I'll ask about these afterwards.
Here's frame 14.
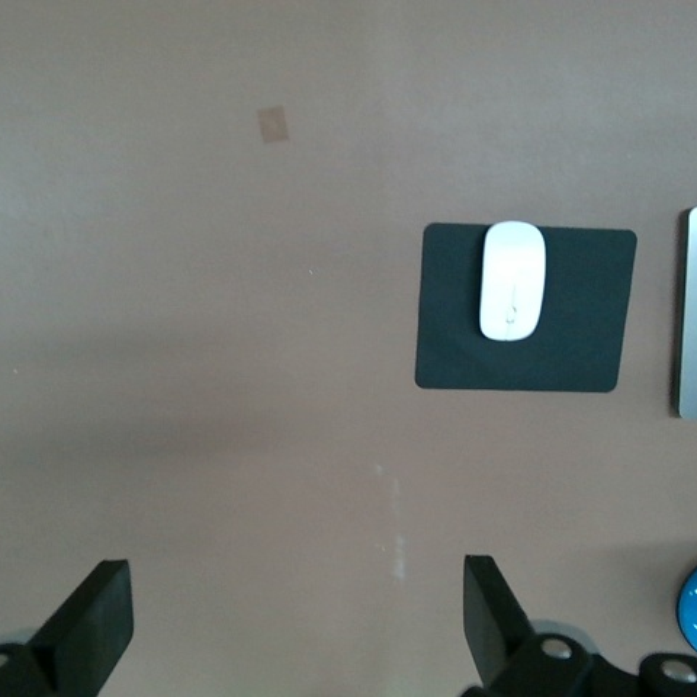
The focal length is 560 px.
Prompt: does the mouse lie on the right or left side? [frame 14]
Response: right

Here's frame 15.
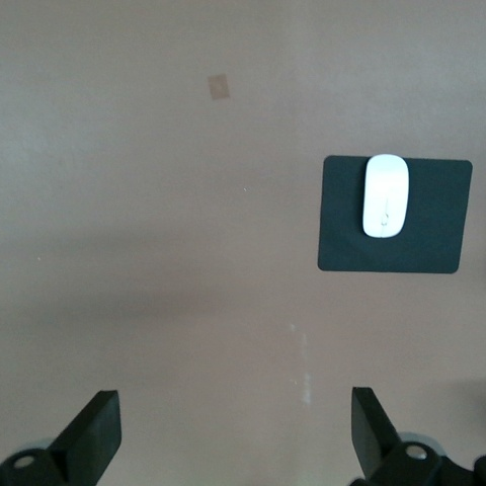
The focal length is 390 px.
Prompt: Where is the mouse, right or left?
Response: right

